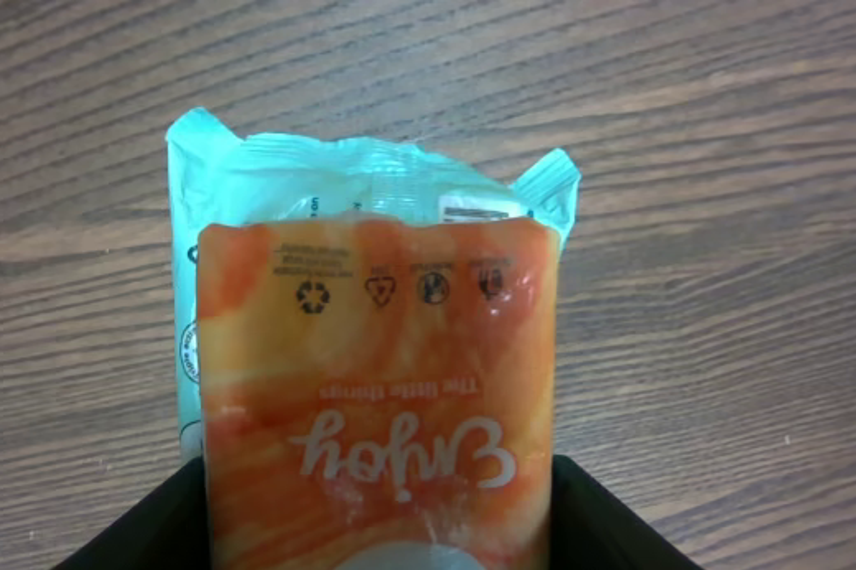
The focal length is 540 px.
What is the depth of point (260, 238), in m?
0.075
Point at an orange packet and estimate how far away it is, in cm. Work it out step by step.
Location: (377, 320)
Endpoints: (203, 405), (552, 405)
Apparent size = 552 − 203 = 349 px
Physical size ≈ 5.2 cm
Distance = focal length × physical size / apparent size = 540 × 5.2 / 349 = 8.0 cm
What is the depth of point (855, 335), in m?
0.211
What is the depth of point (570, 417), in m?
0.213
